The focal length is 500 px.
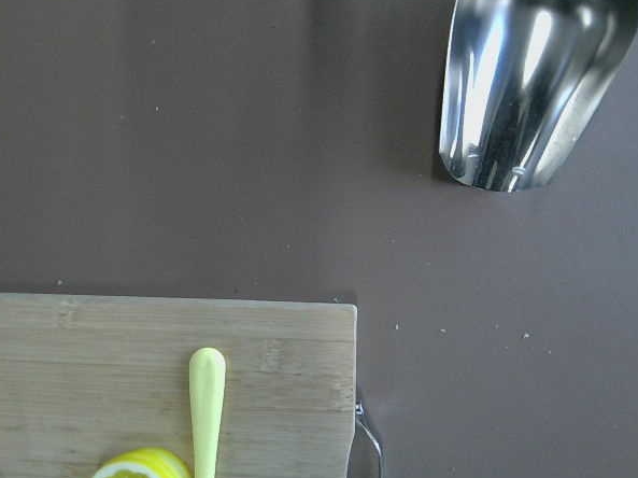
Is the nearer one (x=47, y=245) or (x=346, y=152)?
(x=346, y=152)

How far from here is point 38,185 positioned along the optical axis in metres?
0.333

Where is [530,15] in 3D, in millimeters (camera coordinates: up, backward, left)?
(123, -272, -117)

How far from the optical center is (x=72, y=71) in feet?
1.067

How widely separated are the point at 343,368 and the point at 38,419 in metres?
0.204

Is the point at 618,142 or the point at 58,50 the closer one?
the point at 618,142

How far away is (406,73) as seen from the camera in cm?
30.8

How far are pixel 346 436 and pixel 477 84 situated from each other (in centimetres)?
22.6

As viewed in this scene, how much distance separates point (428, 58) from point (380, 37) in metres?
0.033

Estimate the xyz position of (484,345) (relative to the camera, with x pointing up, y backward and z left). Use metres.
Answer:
(-0.067, -0.317, -0.105)

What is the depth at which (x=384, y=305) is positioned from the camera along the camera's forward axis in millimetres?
320

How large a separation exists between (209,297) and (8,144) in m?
0.170

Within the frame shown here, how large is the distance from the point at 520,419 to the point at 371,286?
0.127 meters

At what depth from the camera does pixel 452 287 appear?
31.6cm

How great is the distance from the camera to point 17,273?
339mm

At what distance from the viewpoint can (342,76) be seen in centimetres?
31.1

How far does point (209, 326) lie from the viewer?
1.031ft

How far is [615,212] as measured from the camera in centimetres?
30.4

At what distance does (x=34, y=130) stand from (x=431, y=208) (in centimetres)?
26.6

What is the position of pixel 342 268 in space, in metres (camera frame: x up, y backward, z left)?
(-0.019, -0.321, -0.015)
